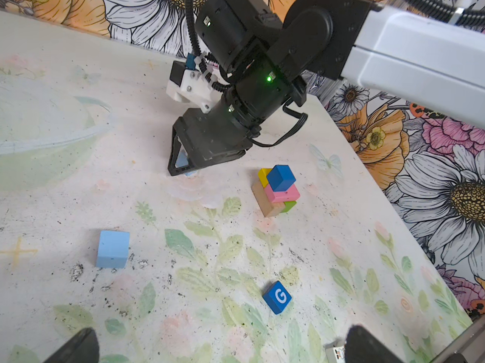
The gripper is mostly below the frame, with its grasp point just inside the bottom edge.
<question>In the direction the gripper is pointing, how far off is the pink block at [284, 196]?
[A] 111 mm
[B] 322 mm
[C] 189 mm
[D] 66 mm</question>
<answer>B</answer>
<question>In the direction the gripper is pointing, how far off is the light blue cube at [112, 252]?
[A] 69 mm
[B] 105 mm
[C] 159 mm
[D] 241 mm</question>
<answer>C</answer>
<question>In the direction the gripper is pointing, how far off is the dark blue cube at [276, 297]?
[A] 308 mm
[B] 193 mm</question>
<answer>B</answer>
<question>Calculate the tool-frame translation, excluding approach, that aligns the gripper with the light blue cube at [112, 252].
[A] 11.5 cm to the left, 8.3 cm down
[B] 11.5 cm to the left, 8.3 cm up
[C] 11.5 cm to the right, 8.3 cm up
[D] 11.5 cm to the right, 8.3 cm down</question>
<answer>A</answer>
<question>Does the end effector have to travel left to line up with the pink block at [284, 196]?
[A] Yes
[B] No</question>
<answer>B</answer>
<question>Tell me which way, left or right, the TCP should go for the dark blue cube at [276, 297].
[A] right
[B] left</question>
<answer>A</answer>
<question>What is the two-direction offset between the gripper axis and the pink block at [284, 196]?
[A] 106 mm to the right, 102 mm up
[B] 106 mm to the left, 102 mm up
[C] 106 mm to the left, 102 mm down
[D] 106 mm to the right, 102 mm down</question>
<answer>D</answer>
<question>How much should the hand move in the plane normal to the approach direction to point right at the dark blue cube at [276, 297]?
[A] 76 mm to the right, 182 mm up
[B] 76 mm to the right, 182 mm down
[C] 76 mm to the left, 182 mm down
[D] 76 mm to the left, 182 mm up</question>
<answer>B</answer>
